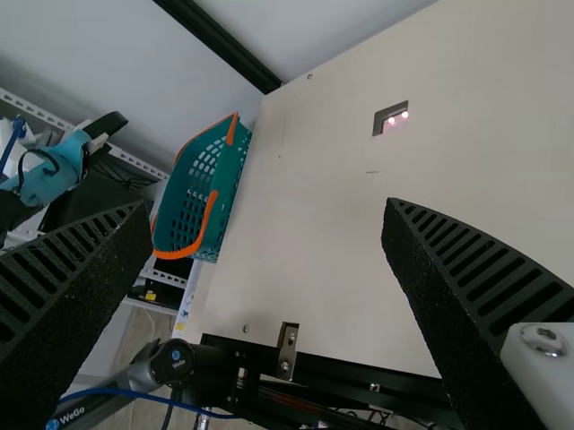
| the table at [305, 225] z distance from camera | 619 mm. |
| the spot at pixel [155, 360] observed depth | 501 mm. |
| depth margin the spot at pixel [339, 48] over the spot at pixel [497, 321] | 720 mm. |
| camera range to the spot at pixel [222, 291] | 712 mm. |
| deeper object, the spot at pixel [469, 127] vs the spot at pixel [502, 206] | The spot at pixel [469, 127]. |
